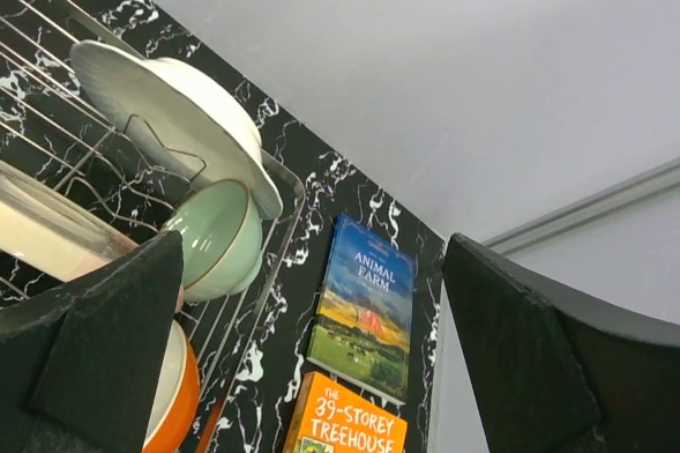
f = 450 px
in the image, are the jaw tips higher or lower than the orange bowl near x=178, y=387 higher
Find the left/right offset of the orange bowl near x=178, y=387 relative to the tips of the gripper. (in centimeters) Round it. 8 to the left
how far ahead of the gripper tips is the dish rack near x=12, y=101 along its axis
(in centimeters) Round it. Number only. 26
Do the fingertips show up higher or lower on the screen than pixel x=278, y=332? higher
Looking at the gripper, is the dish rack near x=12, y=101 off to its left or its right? left
